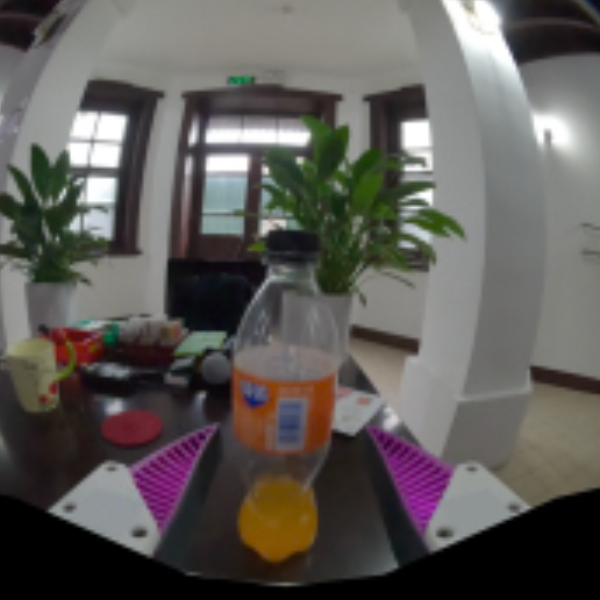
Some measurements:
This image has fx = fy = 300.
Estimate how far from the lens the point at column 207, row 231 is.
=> about 371.7 cm
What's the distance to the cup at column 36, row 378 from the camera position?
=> about 29.3 cm
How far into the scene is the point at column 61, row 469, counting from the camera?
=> about 21.2 cm
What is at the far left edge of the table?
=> It is a pale mug with red decorations and a green handle.
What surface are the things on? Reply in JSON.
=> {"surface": "table", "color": "dark", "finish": "glossy"}
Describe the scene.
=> A gripper with purple ribbed fingers is positioned around a plastic bottle with an orange label and a little orange drink left in it. The bottle is on a dark table with a mug, a red disc and assorted clutter. Behind it are green potted plants, white walls and dark-framed windows.
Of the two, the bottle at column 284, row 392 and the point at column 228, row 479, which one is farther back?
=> the point at column 228, row 479
